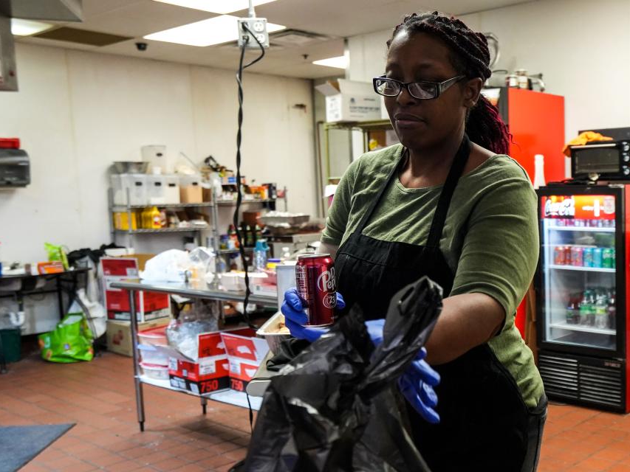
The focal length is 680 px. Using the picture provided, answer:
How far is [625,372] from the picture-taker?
183 inches

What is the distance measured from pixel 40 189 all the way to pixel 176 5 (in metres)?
2.72

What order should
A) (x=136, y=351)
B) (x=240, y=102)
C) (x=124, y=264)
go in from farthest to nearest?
(x=124, y=264) → (x=136, y=351) → (x=240, y=102)

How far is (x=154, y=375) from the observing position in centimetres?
457

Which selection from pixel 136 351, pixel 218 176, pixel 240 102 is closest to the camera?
pixel 240 102

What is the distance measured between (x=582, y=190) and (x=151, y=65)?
5544 mm

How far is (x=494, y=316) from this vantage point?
47.6 inches

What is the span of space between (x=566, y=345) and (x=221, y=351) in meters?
2.54

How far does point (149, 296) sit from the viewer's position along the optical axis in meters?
6.69

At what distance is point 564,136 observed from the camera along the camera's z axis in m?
5.68

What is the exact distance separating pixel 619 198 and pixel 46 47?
5.93 m

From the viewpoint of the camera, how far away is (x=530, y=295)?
5.22 m

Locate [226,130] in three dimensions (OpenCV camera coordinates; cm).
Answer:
(-119, -142, 913)

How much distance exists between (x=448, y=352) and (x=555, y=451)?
10.9 ft

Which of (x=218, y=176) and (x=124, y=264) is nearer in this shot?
(x=124, y=264)

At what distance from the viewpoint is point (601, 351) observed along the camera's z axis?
478cm

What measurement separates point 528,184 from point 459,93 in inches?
9.2

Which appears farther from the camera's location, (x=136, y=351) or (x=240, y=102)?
(x=136, y=351)

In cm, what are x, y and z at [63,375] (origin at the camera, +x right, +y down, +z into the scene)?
(-231, 128, 627)

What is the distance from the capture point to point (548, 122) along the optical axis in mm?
5442

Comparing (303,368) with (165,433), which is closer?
(303,368)

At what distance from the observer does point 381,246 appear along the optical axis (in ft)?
4.86

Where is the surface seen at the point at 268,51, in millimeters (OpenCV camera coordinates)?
(-544, -2161, 7958)
